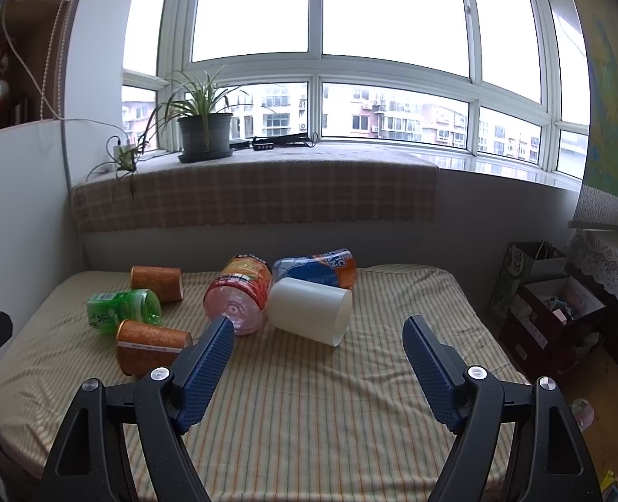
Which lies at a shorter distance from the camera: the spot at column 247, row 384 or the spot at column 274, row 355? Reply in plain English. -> Of the spot at column 247, row 384 and the spot at column 274, row 355, the one in front from the camera's view is the spot at column 247, row 384.
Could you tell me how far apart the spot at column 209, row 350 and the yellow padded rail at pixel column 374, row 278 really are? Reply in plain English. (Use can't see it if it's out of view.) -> can't see it
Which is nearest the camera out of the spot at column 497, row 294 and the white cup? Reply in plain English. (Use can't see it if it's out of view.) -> Of the spot at column 497, row 294 and the white cup, the shallower in depth is the white cup.
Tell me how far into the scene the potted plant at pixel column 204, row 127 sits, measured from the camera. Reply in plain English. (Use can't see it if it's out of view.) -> From the viewpoint of this photo, the potted plant at pixel column 204, row 127 is 50.4 centimetres away.
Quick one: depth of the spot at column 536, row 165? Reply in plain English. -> Seen from the camera, the spot at column 536, row 165 lies at a depth of 127.2 centimetres.
